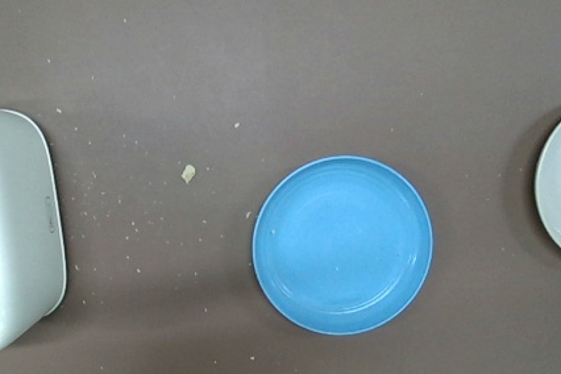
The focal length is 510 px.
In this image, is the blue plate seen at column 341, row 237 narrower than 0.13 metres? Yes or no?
No.

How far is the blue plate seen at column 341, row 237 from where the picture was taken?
57.4 centimetres.

